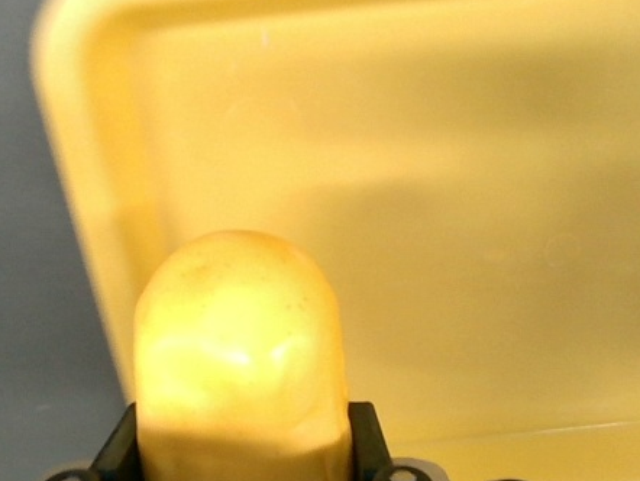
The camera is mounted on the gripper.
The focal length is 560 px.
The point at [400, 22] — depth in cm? 20.7
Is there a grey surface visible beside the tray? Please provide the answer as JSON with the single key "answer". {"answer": "yes"}
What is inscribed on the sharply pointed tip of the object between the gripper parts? The tip of the object is rounded rather than sharply pointed, and no inscription is visible on it.
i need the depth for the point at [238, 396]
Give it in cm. 12.8
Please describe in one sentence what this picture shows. A smooth, rounded yellow object is positioned between dark gripper parts above a yellow tray with rounded corners, which rests on a grey surface.
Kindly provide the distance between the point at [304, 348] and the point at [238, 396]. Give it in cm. 1.9
